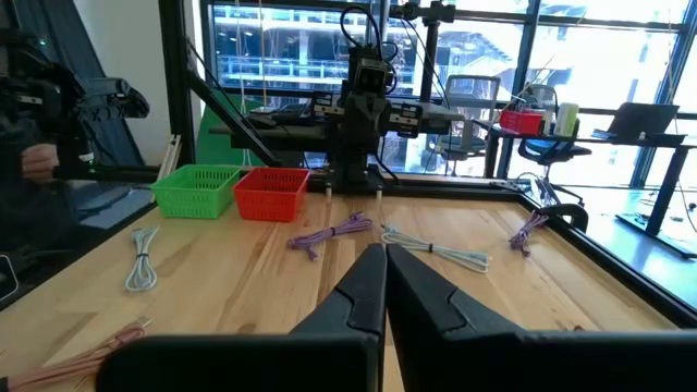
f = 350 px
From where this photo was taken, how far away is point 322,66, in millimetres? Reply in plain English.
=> Seen from the camera, point 322,66 lies at a depth of 3411 millimetres.
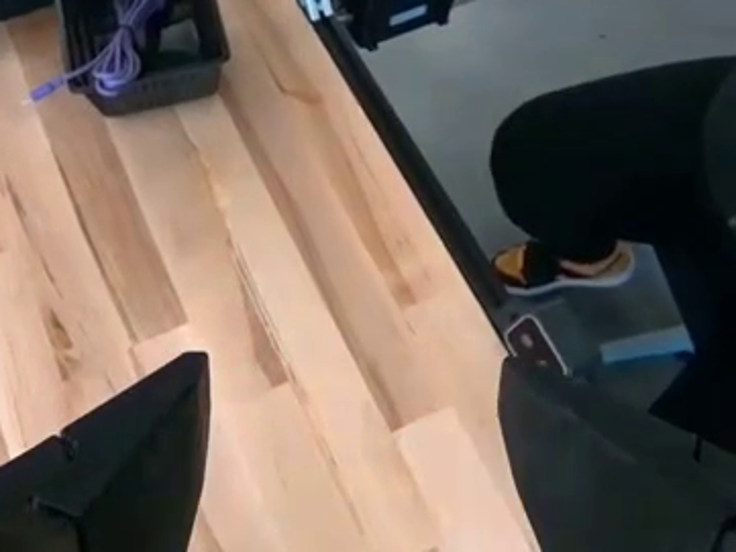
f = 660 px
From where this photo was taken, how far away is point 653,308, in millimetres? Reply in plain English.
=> Seen from the camera, point 653,308 lies at a depth of 1359 millimetres.
